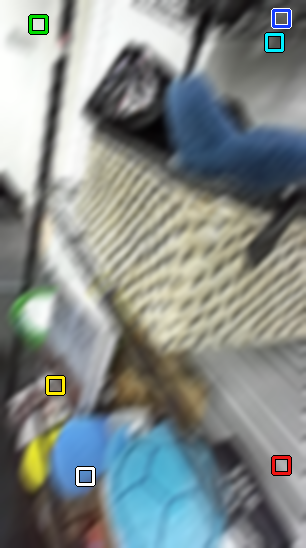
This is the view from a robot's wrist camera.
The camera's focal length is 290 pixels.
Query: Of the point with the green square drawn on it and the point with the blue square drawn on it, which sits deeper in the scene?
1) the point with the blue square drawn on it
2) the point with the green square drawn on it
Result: 2
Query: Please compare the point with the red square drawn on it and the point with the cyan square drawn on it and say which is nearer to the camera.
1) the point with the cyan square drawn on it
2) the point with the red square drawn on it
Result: 2
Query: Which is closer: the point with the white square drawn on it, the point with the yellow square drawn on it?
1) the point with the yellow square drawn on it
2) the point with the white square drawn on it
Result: 2
